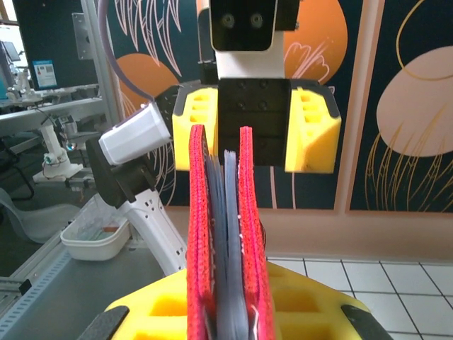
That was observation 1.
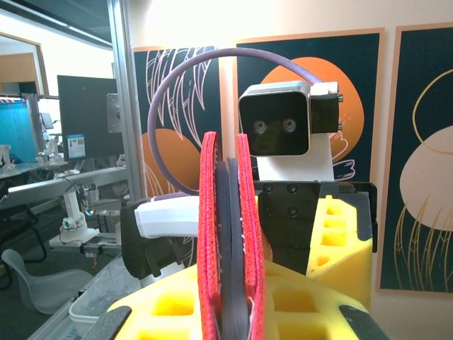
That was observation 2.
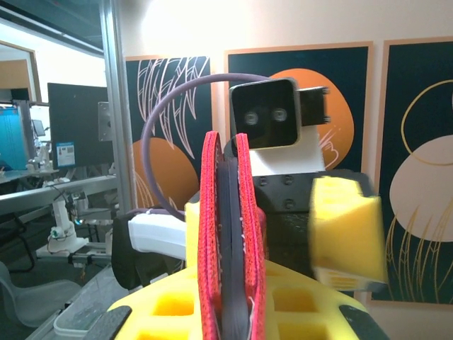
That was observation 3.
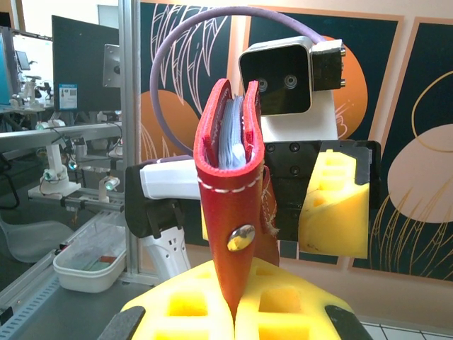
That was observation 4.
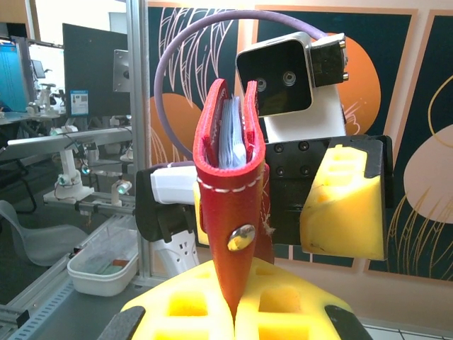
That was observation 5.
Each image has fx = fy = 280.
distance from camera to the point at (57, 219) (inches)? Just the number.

105.7

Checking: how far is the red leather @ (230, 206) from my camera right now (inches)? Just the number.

2.3

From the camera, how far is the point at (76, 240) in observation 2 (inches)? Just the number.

48.3

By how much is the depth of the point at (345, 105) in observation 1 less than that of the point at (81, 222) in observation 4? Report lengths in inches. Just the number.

22.7

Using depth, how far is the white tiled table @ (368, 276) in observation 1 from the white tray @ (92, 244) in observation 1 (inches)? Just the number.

28.4

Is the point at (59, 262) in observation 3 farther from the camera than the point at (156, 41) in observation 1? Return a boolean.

True

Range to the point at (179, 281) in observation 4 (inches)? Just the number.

3.0

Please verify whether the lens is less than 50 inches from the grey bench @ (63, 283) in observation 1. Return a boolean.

True

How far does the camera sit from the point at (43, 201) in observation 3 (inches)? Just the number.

32.0

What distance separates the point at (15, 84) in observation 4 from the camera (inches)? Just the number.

132.3

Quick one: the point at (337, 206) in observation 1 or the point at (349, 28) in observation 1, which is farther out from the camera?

point at (337, 206) in observation 1

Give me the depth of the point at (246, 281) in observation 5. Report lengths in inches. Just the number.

2.8

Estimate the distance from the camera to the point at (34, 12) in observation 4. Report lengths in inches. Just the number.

165.4

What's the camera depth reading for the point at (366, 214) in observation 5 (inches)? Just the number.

4.2

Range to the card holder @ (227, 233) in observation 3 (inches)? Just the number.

3.2

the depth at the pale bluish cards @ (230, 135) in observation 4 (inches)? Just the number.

3.1

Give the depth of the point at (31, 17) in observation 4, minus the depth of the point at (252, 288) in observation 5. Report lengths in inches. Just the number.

162.4

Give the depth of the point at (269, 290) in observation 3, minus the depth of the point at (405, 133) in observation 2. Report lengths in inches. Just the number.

-21.8

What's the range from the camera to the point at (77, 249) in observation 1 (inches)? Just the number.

29.7

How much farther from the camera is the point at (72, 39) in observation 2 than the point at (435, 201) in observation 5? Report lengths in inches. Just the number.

161.0

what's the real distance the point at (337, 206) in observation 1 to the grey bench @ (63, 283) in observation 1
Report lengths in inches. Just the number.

29.9

